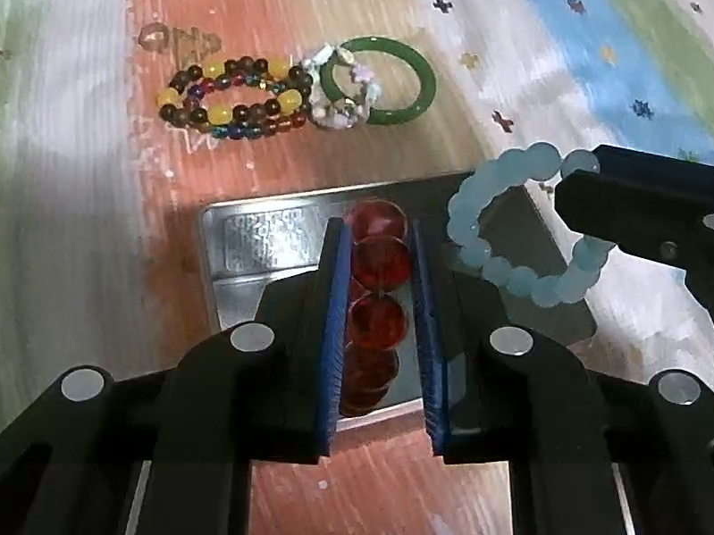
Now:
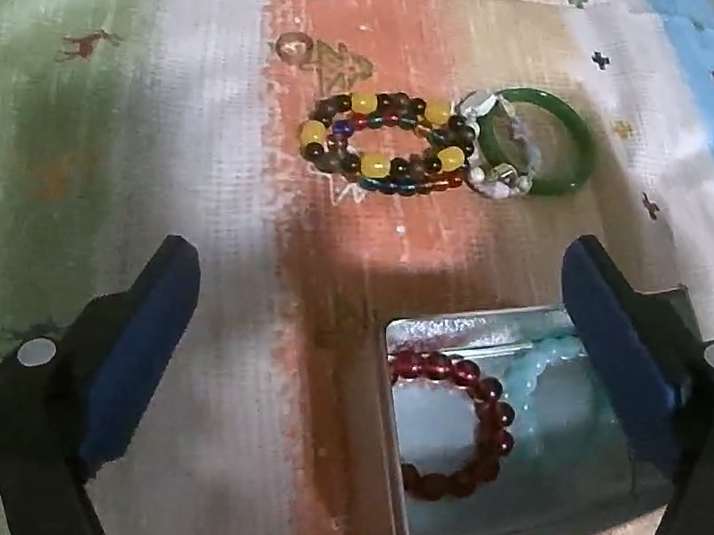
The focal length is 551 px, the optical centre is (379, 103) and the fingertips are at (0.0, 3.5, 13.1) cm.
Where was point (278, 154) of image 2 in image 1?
[141, 119]
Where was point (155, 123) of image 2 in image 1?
[40, 114]
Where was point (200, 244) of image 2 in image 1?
[81, 201]
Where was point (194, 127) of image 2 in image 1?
[72, 111]
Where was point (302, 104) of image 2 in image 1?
[161, 79]
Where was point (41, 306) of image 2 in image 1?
out of view
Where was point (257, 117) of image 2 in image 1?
[123, 95]
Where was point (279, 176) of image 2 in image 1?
[141, 136]
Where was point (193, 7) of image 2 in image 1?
[68, 19]
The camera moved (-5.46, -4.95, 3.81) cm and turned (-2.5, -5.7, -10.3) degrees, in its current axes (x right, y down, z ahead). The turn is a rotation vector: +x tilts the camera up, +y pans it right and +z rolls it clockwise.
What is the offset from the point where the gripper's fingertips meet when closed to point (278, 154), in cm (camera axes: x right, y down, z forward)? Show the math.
Match in image 1: (141, 119)
Lens distortion: noticeable, but triangulation still works here
Corrected for the turn = (141, 119) rotated by (2.5, 5.7, 10.3) degrees = (206, 58)
Disparity in y = 58 - 154 = -96 px
Pixels from centre = 58 - 103 = -45 px
Depth = (focal length * move down - pixels from centre * move ahead) / disparity = (551 * (-4.95) - (-45) * 3.81) / (-96) = (-2727.45 - (-171.45)) / (-96) = -2556 / (-96) = 26.6 cm
Right of the camera = (x - centre x) * depth / focal length = (278 - 379) * 26.6 / 551 = -4.9 cm
Down from the camera = (y - centre y) * depth / focal length = (154 - 103) * 26.6 / 551 = 2.5 cm
From the fingertips = (right, down, depth) - fingertips = (-4.9, 2.5, 26.6) - (0.0, 3.5, 13.1) = (-4.9, -1.0, 13.5) cm
If I closed now, would that point be between the fingertips? no
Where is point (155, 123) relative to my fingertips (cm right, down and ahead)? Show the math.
Match in image 1: (40, 114)
Lens distortion: too large to triangulate
Depth ≈ 25.6 cm
Right of the camera ≈ -11.1 cm
Down from the camera ≈ 1.0 cm
From the fingertips = (right, down, depth) - fingertips = (-11.1, 1.0, 25.6) - (0.0, 3.5, 13.1) = (-11.1, -2.5, 12.5) cm
If I closed now, would that point be between the fingertips? no
